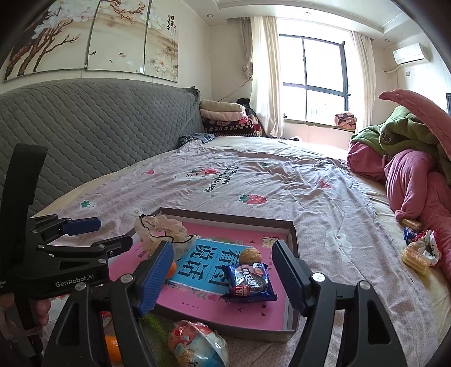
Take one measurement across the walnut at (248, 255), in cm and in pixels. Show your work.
True size ≈ 3.5 cm
Edge pixels: (238, 257), (261, 254)
Size in the image = √((261 − 238)² + (257 − 254)²) = 23 px
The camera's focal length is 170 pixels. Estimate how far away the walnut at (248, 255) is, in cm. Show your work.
Distance = focal length × true size / size in the image = 170 × 3.5 / 23 = 25.9 cm
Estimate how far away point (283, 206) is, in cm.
44.6
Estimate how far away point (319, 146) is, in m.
1.30
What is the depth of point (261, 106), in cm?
233.3
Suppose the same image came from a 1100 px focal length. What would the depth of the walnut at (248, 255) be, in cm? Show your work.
Distance = focal length × true size / size in the image = 1100 × 3.5 / 23 = 167.4 cm
